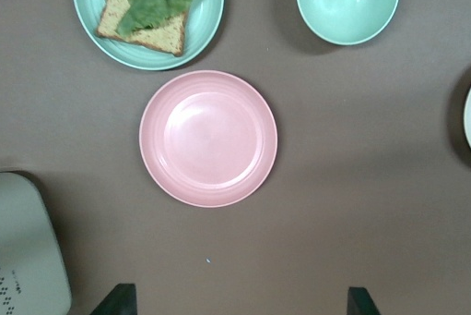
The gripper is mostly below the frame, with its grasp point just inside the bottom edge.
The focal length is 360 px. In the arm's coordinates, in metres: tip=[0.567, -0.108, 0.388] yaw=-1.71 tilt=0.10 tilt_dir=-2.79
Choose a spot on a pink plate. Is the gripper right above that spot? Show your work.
Pink plate: at (208, 129)
Going straight down, the gripper lands at: (247, 166)
Offset right in the picture ≈ -0.056 m
Offset up in the picture ≈ 0.058 m
Picture right, in the arm's axes = (cos(yaw), sin(yaw)) = (cos(-1.71), sin(-1.71)) = (-0.139, -0.990)
Picture up, in the arm's axes = (-sin(yaw), cos(yaw)) = (0.990, -0.139)
Move = offset right × picture right + offset up × picture up = -0.056 × (-0.139, -0.990) + 0.058 × (0.990, -0.139) = (0.065, 0.047) m
New position = tip + move = (0.567, -0.108) + (0.065, 0.047) = (0.632, -0.061) m
Distance to move = √(0.065² + 0.047²) = 0.080 m
Lined up (within 0.02 m)? 0.080 ≥ 0.02, so no
